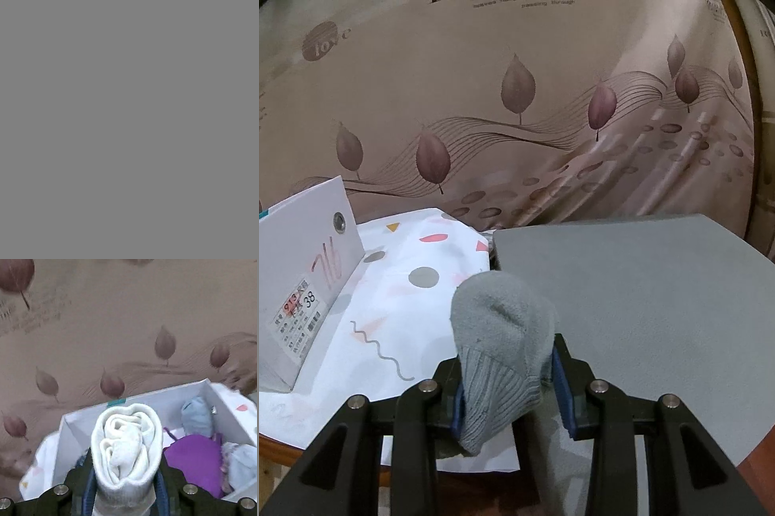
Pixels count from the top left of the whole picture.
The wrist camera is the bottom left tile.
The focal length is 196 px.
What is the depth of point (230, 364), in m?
0.494
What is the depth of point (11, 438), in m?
0.483
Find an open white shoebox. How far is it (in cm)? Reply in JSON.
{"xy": [251, 422], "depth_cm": 38.6}
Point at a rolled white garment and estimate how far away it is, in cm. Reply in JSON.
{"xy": [125, 456], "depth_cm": 10.1}
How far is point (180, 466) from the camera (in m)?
0.238
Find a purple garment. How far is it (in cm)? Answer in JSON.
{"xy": [197, 463], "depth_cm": 23.5}
